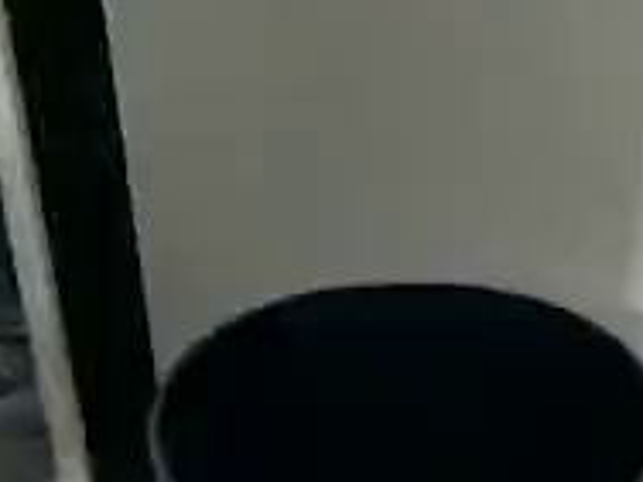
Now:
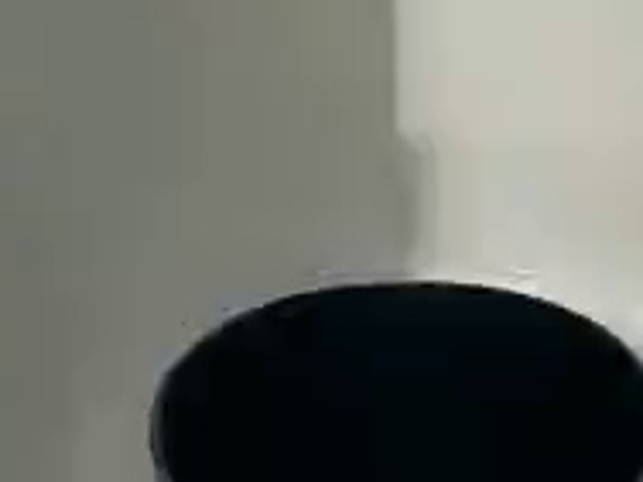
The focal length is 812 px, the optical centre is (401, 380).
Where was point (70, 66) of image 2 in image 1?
[380, 74]
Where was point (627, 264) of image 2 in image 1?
out of view
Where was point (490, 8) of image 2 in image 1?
out of view
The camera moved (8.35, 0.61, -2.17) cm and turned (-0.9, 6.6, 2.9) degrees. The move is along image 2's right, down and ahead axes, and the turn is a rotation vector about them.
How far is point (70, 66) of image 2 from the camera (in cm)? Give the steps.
Match in image 1: (380, 74)
Lens distortion: small
Corrected for the turn = (380, 74) rotated by (0.9, -6.6, -2.9) degrees = (269, 60)
Parallax in x = 269 - 70 = 199 px
Pixels from centre = 269 - 401 = -132 px
Depth = (focal length * move right - pixels from centre * move ahead) / parallax = (812 * 8.35 - (-132) * (-2.17)) / 199 = (6780.2 - 286.44) / 199 = 6493.76 / 199 = 32.6 cm
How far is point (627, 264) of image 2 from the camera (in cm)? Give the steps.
Match in image 1: out of view, so can't triangulate
Estimated depth ~ 51.9 cm
